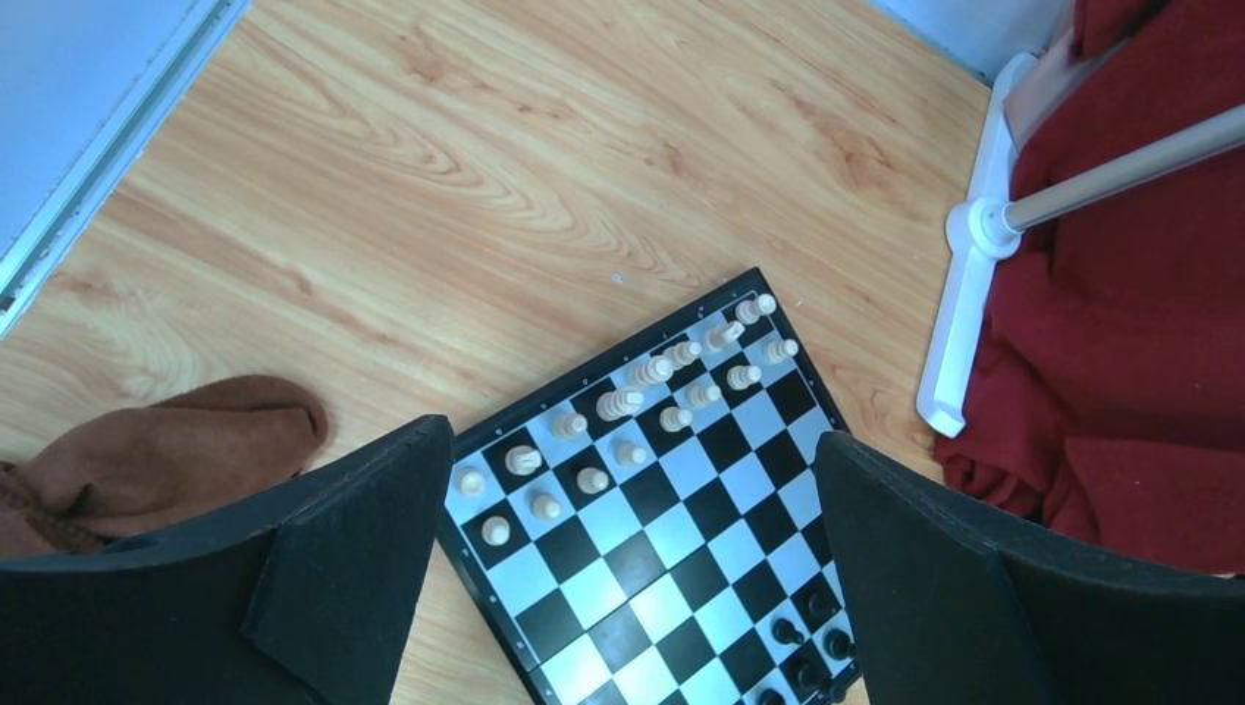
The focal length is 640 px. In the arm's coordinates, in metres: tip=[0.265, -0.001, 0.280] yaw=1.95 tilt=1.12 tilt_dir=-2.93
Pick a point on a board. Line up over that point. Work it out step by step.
Board: pixel (637, 591)
Going straight down, the gripper lands at: (504, 475)
Error right in the image ≈ 0.087 m
Error up in the image ≈ -0.069 m
Image right, in the arm's axes = (cos(yaw), sin(yaw)) = (cos(1.95), sin(1.95)) = (-0.370, 0.929)
Image up, in the arm's axes = (-sin(yaw), cos(yaw)) = (-0.929, -0.370)
Move = error right × image right + error up × image up = 0.087 × (-0.370, 0.929) + (-0.069) × (-0.929, -0.370) = (0.032, 0.106) m
Goal = tip + move = (0.265, -0.001) + (0.032, 0.106) = (0.297, 0.105) m
Length of the move = √(0.032² + 0.106²) = 0.111 m
Lined up already (within 0.02 m)? 0.111 ≥ 0.02, so no
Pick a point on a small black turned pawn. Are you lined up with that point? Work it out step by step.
Small black turned pawn: pixel (789, 635)
Going straight down, the gripper lands at: (504, 475)
Error right in the image ≈ 0.189 m
Error up in the image ≈ -0.098 m
Image right, in the arm's axes = (cos(yaw), sin(yaw)) = (cos(1.95), sin(1.95)) = (-0.370, 0.929)
Image up, in the arm's axes = (-sin(yaw), cos(yaw)) = (-0.929, -0.370)
Move = error right × image right + error up × image up = 0.189 × (-0.370, 0.929) + (-0.098) × (-0.929, -0.370) = (0.021, 0.212) m
Goal = tip + move = (0.265, -0.001) + (0.021, 0.212) = (0.286, 0.211) m
Length of the move = √(0.021² + 0.212²) = 0.213 m
Lined up (within 0.02 m)? 0.213 ≥ 0.02, so no
